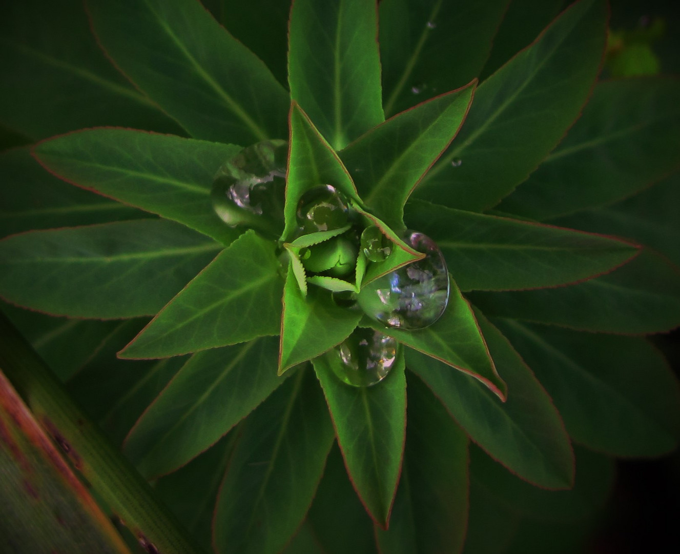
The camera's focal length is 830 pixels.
What's the distance to the pointed green leaf at (514, 249) from the camera position, in mm? No need to be exact. Return JSON. Answer: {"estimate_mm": 64}
Estimate the distance from the camera to pixel (223, 222). (in mm) No need to be exact. Return JSON. Answer: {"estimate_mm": 67}
How far does the camera sit from the small water bead at (410, 289), in mm? No need to be exact. Return JSON. Answer: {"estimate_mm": 60}
How far back from the lens is pixel (418, 162), in mm? No need to be exact. Return JSON. Answer: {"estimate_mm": 60}
distance from camera to pixel (124, 181), in mm? No need to be exact. Return JSON. Answer: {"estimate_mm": 65}
